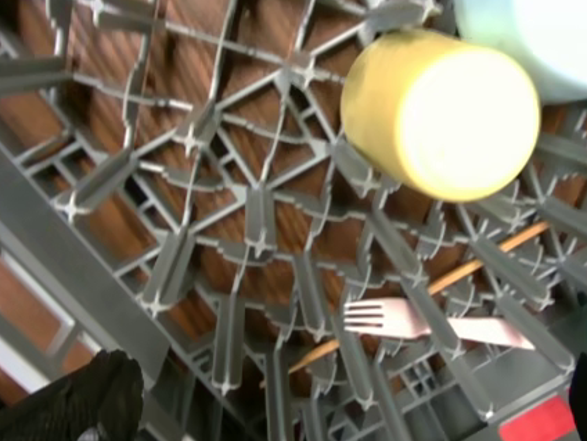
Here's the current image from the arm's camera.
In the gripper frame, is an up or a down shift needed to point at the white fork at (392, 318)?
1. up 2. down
2. down
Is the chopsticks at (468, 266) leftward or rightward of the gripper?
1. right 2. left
1. right
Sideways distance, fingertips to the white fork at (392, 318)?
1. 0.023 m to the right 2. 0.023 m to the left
1. 0.023 m to the right
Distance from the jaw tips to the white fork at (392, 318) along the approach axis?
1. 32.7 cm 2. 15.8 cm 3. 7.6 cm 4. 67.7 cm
2. 15.8 cm
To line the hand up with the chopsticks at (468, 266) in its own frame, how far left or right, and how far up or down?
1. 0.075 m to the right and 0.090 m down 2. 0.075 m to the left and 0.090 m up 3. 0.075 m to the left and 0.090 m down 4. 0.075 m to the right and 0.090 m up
1. 0.075 m to the right and 0.090 m down
